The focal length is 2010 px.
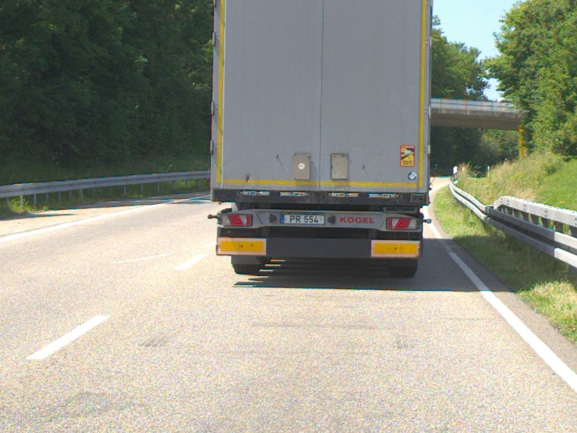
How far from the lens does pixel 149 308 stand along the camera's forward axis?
2119 centimetres

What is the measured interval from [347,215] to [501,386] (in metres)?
12.0

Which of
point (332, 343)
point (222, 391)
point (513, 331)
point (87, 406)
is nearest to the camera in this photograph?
point (87, 406)

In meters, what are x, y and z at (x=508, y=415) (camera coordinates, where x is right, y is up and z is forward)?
(1.39, -1.25, 12.68)

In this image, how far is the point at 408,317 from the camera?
20.7m

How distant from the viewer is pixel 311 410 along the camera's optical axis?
1285 cm

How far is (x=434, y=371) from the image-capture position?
15393 mm

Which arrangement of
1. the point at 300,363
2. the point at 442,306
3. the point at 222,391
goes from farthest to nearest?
the point at 442,306 → the point at 300,363 → the point at 222,391

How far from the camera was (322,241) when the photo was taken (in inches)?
948

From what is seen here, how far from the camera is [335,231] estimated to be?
23064mm

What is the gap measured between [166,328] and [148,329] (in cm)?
22

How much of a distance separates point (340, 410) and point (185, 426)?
1.27m

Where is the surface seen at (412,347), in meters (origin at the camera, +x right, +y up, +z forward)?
(1.07, -1.12, 17.35)

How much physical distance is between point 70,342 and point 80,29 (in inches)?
1997

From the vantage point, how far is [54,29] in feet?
232

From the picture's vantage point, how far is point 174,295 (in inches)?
906

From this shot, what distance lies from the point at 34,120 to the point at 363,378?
58304 mm

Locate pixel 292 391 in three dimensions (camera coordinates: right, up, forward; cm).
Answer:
(3, -120, 1393)

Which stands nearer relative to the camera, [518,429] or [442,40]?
[518,429]

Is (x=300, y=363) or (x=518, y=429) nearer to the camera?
(x=518, y=429)

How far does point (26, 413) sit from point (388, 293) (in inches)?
473

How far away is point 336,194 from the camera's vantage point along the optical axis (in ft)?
74.6

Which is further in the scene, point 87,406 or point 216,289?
point 216,289
